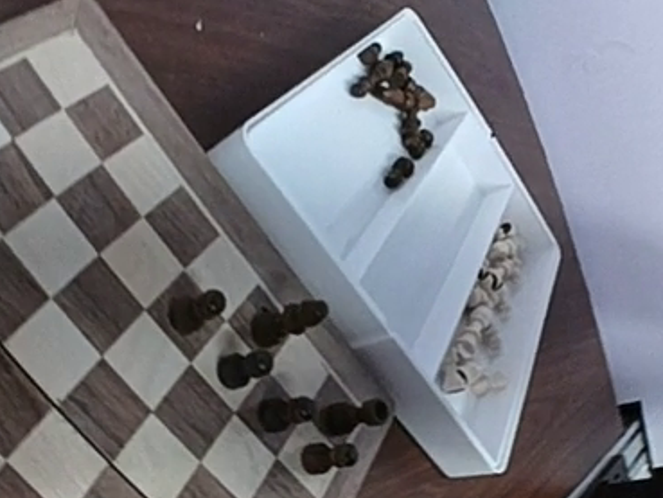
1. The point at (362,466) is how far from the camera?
Approximately 307 mm.
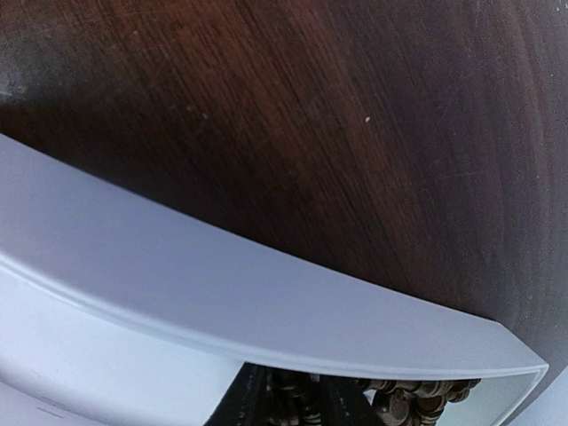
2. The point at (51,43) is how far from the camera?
Approximately 50 mm.
